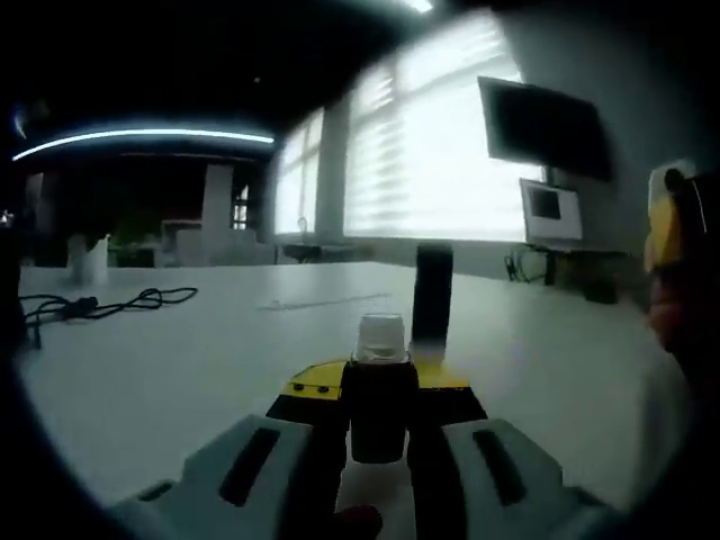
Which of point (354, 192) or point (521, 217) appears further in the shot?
point (354, 192)

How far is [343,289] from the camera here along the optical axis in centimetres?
56.2

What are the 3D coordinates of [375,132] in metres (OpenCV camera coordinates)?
(0.077, -1.138, 1.920)

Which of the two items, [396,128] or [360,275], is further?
[396,128]

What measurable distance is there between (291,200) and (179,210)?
276.2cm

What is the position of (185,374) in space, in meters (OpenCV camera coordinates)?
(-0.160, 0.101, 0.146)

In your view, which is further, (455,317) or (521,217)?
(521,217)

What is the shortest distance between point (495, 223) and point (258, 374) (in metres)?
1.271

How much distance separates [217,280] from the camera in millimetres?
581

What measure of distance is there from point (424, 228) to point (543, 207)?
0.871 m

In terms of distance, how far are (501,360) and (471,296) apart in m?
0.322

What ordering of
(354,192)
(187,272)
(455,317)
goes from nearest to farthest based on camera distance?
(455,317), (187,272), (354,192)

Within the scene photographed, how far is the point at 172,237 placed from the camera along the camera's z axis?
1480mm

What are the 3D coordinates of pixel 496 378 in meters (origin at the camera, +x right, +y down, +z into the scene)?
(0.118, 0.108, 0.173)

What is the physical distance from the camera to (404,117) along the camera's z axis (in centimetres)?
163.8

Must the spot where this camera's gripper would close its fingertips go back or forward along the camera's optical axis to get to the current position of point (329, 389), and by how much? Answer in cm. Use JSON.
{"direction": "back", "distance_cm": 4.2}

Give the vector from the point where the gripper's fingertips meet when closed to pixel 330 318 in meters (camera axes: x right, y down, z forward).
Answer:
(-0.052, 0.038, 0.222)

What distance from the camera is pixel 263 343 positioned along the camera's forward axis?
0.239 metres

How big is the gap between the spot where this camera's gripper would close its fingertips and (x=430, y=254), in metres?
0.092

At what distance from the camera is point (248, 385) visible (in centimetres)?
15.6

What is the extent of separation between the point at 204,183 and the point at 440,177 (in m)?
4.840

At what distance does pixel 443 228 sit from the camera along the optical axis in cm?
140.3

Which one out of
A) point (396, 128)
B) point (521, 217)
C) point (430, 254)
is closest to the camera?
point (430, 254)

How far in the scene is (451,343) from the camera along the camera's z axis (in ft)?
0.856

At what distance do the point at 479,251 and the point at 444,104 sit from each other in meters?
1.045

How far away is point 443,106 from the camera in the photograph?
1.343 m

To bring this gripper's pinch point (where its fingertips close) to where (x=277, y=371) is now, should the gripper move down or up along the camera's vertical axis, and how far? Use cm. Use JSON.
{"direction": "down", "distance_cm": 5.0}
